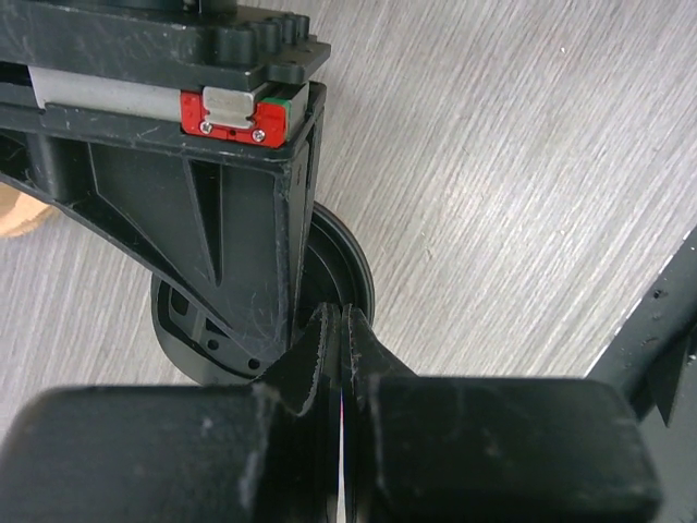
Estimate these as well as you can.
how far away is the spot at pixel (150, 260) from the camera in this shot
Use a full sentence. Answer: In camera coordinates, the spot at pixel (150, 260) has a depth of 0.123 metres.
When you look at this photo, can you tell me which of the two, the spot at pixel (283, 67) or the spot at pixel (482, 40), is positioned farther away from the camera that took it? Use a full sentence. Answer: From the camera's viewpoint, the farther of the spot at pixel (283, 67) and the spot at pixel (482, 40) is the spot at pixel (482, 40).
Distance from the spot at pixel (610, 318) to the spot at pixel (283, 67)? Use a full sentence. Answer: The estimated distance from the spot at pixel (610, 318) to the spot at pixel (283, 67) is 0.234 metres.
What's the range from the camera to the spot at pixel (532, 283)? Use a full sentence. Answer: As far as I can tell, the spot at pixel (532, 283) is 0.242 metres from the camera.
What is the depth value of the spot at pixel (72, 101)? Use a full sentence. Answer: The range from the camera to the spot at pixel (72, 101) is 0.085 metres.
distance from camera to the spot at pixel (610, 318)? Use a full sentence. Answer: In camera coordinates, the spot at pixel (610, 318) has a depth of 0.241 metres.
